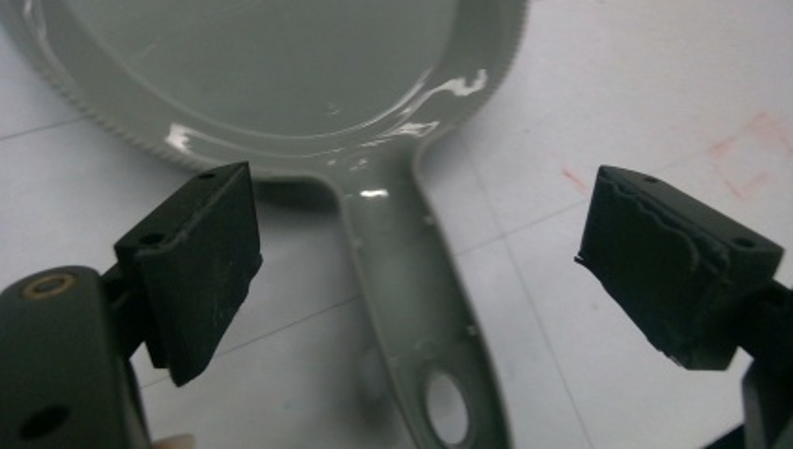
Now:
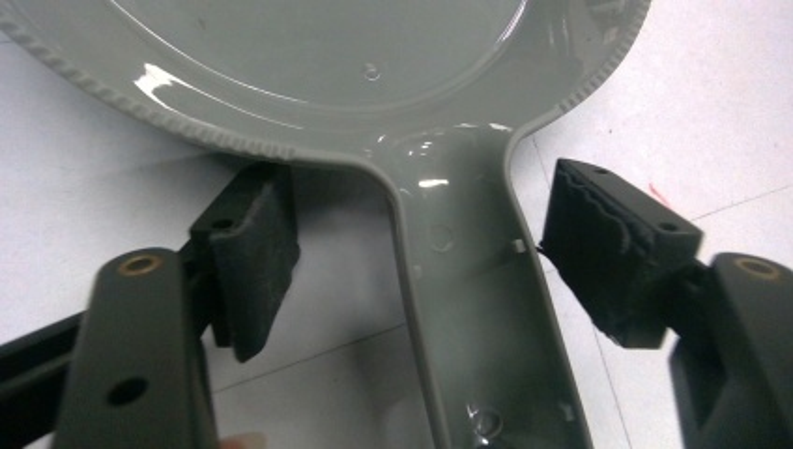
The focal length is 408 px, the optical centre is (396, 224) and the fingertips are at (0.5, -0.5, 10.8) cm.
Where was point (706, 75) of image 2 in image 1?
[605, 77]
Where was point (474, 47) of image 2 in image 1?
[408, 80]
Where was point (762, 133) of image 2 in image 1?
[658, 119]
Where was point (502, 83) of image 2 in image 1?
[430, 106]
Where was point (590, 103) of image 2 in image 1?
[506, 111]
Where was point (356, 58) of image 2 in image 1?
[320, 100]
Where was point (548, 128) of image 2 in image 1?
[474, 134]
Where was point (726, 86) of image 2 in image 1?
[624, 84]
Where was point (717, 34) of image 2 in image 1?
[612, 43]
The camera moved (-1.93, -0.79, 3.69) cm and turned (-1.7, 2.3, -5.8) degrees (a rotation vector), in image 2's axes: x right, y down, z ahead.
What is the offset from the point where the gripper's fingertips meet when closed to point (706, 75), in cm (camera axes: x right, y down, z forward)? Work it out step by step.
In image 1: (605, 77)
Lens distortion: small
Without the rotation = (605, 77) rotated by (1.7, -2.3, 5.8) degrees = (601, 87)
Disparity in x = 601 - 706 = -105 px
Pixels from centre = 601 - 396 = 205 px
Depth = (focal length * move right - pixels from centre * move ahead) / disparity = (408 * (-1.93) - 205 * 3.69) / (-105) = (-787.44 - 756.45) / (-105) = -1543.89 / (-105) = 14.7 cm
Right of the camera = (x - centre x) * depth / focal length = (706 - 396) * 14.7 / 408 = 11.2 cm
Down from the camera = (y - centre y) * depth / focal length = (75 - 224) * 14.7 / 408 = -5.4 cm
From the fingertips = (right, down, depth) - fingertips = (11.2, -5.4, 14.7) - (0.5, -0.5, 10.8) = (10.7, -4.9, 3.9) cm
Between the fingers? no
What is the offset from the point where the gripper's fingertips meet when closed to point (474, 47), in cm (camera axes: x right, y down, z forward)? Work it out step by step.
In image 1: (408, 80)
Lens distortion: small
Without the rotation = (408, 80) rotated by (1.7, -2.3, 5.8) degrees = (407, 68)
Disparity in x = 407 - 474 = -67 px
Pixels from centre = 407 - 396 = 11 px
Depth = (focal length * move right - pixels from centre * move ahead) / disparity = (408 * (-1.93) - 11 * 3.69) / (-67) = (-787.44 - 40.59) / (-67) = -828.03 / (-67) = 12.4 cm
Right of the camera = (x - centre x) * depth / focal length = (474 - 396) * 12.4 / 408 = 2.4 cm
Down from the camera = (y - centre y) * depth / focal length = (47 - 224) * 12.4 / 408 = -5.4 cm
From the fingertips = (right, down, depth) - fingertips = (2.4, -5.4, 12.4) - (0.5, -0.5, 10.8) = (1.9, -4.9, 1.6) cm
Between the fingers? no
